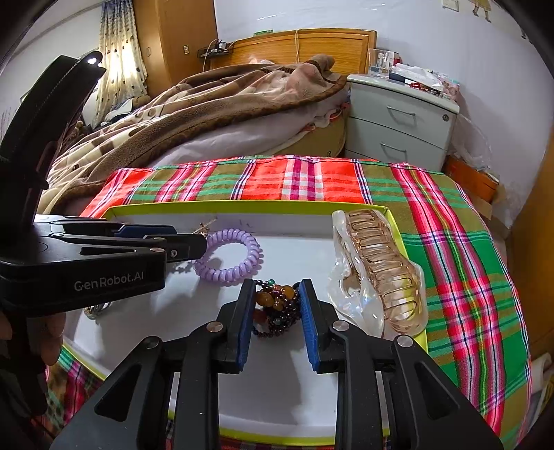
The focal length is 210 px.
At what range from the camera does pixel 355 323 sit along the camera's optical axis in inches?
4.67

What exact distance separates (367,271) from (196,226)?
14.6 centimetres

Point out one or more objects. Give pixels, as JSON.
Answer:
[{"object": "dark bead bracelet", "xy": [277, 306]}]

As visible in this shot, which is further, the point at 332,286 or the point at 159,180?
the point at 159,180

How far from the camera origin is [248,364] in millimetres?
109

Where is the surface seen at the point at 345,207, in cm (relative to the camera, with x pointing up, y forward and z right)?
(1.9, 15.3, 5.2)

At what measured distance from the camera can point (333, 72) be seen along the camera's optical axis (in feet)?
2.161

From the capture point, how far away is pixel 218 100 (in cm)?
47.4

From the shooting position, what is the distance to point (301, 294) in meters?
0.108

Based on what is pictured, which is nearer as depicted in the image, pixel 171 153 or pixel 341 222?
pixel 341 222

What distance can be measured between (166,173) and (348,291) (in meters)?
0.277

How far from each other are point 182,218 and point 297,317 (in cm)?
13.1

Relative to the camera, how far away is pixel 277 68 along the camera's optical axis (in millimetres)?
808

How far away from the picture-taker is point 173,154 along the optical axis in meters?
0.402

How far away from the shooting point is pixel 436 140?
0.496m

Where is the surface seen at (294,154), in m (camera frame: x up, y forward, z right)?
(0.240, 0.621, 0.057)

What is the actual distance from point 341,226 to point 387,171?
17.1cm

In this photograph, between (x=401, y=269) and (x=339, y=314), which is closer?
(x=401, y=269)
